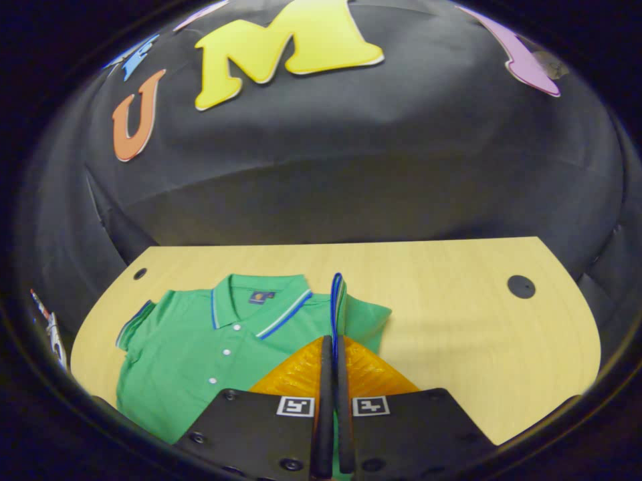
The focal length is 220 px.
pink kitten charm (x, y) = No pink kitten charm in this image
